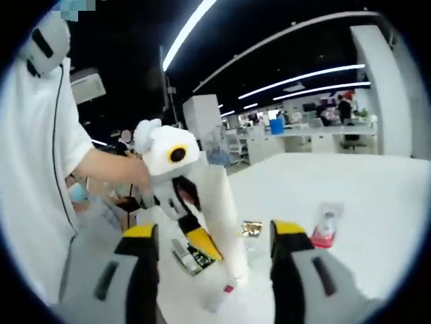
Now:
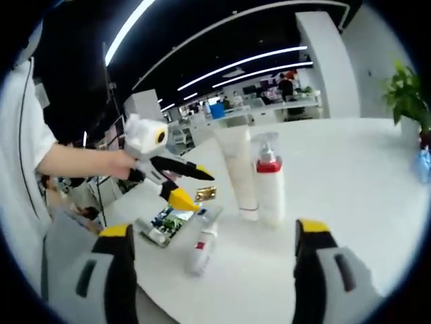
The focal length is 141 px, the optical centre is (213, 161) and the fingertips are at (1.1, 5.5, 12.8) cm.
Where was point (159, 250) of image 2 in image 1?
[189, 276]
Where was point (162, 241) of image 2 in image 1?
[193, 269]
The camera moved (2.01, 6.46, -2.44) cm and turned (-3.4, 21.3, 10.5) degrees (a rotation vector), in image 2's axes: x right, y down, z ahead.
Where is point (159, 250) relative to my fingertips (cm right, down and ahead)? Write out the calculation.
Match in image 1: (189, 276)
Lens distortion: too large to triangulate
Estimated depth: about 24.5 cm
Right of the camera: about -11.7 cm
Down from the camera: about 19.3 cm
From the fingertips = (right, down, depth) - fingertips = (-11.7, 19.3, 24.5) - (1.1, 5.5, 12.8) = (-12.8, 13.8, 11.7) cm
If I closed now, would that point be between the fingertips? no
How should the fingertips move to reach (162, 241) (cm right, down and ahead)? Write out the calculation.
Match in image 1: (193, 269)
Lens distortion: too large to triangulate
Estimated depth: about 24.9 cm
Right of the camera: about -10.8 cm
Down from the camera: about 16.9 cm
From the fingertips = (right, down, depth) - fingertips = (-10.8, 16.9, 24.9) - (1.1, 5.5, 12.8) = (-11.9, 11.4, 12.1) cm
If I closed now, would that point be between the fingertips? no
